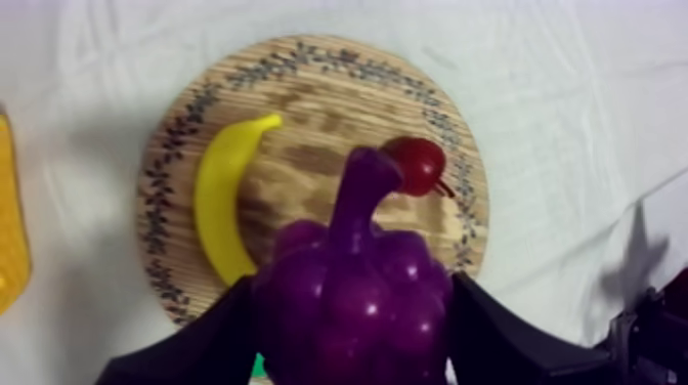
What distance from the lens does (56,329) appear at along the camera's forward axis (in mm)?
307

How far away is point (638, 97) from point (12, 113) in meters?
0.75

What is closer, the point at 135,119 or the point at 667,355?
the point at 135,119

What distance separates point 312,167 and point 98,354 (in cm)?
28.7

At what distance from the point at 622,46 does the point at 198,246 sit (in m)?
0.57

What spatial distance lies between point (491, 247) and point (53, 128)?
1.483 ft

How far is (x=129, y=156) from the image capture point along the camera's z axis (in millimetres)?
314

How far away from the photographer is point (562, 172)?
15.87 inches

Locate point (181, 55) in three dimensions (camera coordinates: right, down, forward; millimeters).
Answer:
(-144, -125, 316)

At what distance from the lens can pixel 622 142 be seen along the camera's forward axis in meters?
0.42

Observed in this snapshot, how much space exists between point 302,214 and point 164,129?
5.61 inches

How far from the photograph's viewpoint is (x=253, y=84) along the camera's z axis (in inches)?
12.67

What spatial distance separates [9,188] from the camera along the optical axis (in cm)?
27.4

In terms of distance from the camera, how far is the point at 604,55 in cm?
40.8

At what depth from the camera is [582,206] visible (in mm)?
414

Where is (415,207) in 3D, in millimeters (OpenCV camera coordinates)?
(66, 11, 366)

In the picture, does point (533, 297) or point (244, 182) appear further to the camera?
point (533, 297)

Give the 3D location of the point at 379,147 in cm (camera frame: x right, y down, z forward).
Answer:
(3.2, -4.3, 35.7)

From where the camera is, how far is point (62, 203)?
303 mm

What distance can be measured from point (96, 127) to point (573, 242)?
1.721ft

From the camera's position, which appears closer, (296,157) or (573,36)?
(296,157)
